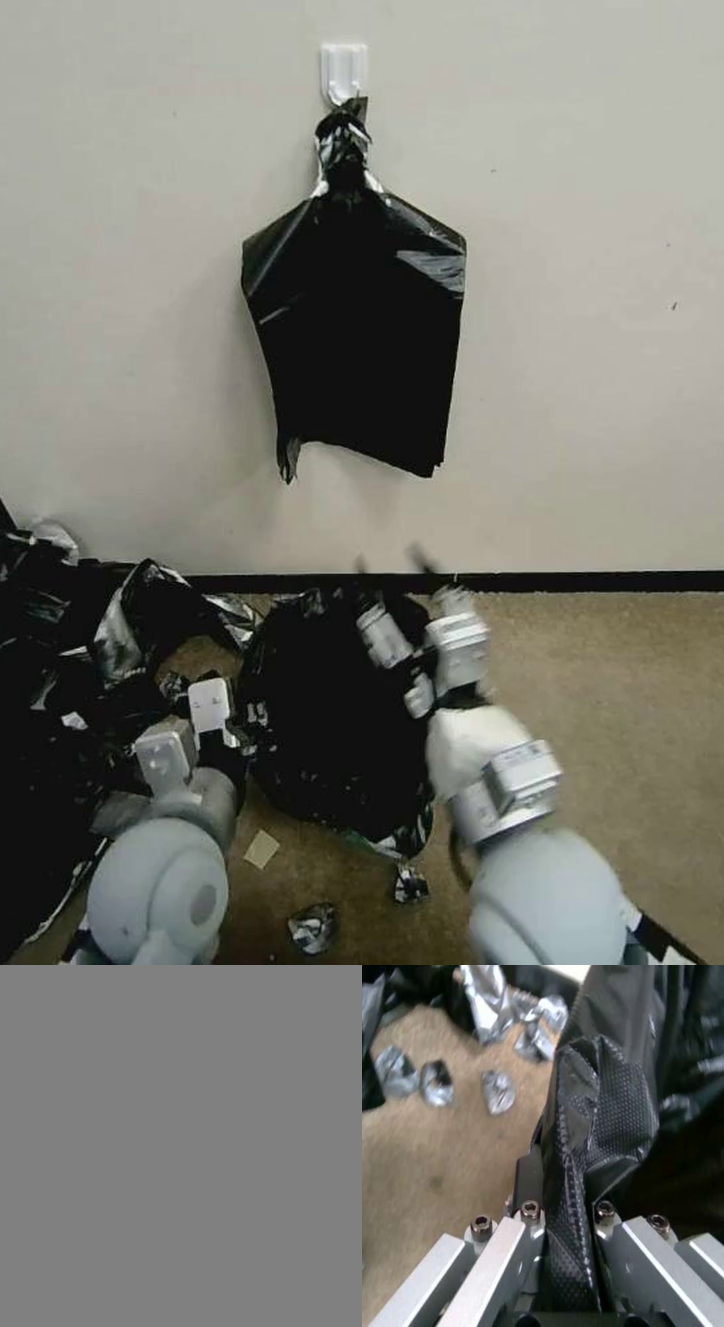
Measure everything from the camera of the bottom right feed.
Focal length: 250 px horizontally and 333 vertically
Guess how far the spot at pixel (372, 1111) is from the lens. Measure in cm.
31.9 centimeters
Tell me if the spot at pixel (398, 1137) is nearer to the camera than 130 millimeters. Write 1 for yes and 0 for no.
0
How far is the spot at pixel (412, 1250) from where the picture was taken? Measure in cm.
28.7 centimeters
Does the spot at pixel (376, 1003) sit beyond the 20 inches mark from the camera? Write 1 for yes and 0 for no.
0
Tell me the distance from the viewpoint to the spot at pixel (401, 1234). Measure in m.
0.289 meters
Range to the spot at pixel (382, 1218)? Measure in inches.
11.3 inches
